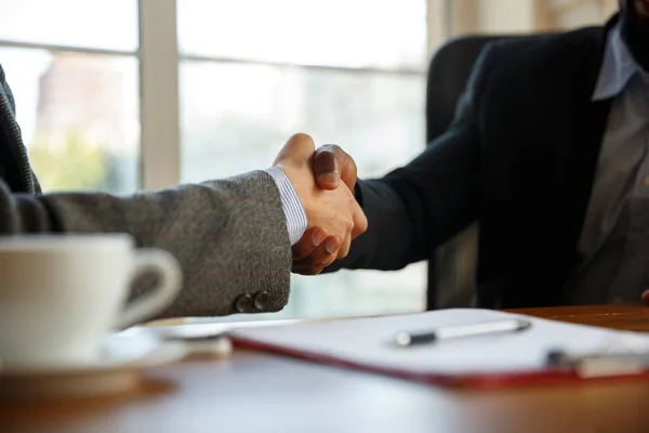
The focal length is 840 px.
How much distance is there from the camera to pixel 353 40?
2197mm

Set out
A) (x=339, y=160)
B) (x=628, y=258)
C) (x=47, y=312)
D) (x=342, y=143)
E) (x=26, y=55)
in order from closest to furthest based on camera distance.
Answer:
(x=47, y=312)
(x=339, y=160)
(x=628, y=258)
(x=26, y=55)
(x=342, y=143)

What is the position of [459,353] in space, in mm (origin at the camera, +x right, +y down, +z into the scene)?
(79, 80, 490)

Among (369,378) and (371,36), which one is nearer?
(369,378)

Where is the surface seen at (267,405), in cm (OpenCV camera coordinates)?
(-3, 9, 39)

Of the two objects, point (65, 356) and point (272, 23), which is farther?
point (272, 23)

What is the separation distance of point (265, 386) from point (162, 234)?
221 mm

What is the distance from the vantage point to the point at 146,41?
188cm

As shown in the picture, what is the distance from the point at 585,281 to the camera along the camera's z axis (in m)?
1.33

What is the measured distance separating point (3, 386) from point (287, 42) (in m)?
1.77

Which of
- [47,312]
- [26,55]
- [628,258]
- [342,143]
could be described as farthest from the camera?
[342,143]

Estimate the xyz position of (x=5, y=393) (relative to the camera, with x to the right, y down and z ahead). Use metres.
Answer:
(-0.15, 0.08, 0.40)

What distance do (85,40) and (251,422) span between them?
1.67m

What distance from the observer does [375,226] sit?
126cm

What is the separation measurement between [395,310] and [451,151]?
3.13ft

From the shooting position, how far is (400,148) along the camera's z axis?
2.30 m

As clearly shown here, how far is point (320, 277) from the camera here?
2.22 metres

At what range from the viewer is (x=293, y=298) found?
2180 millimetres

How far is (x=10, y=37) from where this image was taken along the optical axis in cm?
179

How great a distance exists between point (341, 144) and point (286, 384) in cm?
179

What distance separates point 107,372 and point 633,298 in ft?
3.36

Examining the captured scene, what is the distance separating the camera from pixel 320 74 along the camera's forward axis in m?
2.15

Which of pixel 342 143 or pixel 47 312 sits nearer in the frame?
pixel 47 312
